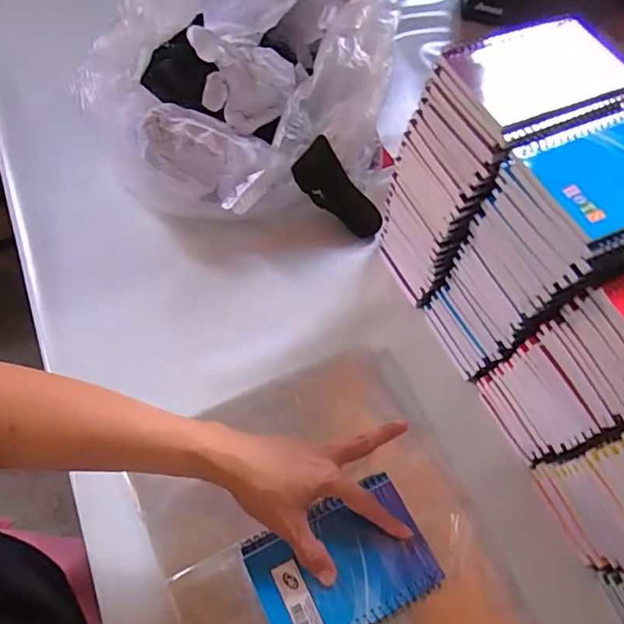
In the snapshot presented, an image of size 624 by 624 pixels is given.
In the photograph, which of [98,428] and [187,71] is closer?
[98,428]

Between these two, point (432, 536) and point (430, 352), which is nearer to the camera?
point (432, 536)

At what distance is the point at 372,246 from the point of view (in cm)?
59.5

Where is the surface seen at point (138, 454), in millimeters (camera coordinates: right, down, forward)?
(-115, 95, 341)

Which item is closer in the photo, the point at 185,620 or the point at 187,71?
the point at 185,620

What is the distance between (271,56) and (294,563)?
493mm

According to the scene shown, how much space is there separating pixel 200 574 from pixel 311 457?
0.15 meters

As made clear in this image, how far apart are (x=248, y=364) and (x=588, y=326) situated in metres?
0.30

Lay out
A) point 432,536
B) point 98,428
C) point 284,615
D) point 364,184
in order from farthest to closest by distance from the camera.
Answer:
point 364,184 > point 432,536 > point 284,615 > point 98,428

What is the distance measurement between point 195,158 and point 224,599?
1.350 ft

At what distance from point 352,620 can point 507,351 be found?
0.26m

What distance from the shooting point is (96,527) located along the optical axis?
0.42 metres

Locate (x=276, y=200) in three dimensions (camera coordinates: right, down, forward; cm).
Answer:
(-3.8, -12.0, 57.1)

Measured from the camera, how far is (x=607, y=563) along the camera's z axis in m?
0.44

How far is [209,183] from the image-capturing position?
1.795ft

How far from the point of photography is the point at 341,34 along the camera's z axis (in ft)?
1.80

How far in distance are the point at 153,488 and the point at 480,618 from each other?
299mm

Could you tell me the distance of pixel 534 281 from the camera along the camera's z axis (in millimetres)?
389

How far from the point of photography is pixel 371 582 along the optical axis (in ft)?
1.25

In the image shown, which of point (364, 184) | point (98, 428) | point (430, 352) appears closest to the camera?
point (98, 428)

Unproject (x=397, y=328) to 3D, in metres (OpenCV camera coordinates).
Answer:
(0.088, 0.017, 0.542)

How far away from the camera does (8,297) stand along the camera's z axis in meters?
1.33

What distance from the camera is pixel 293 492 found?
1.194 feet
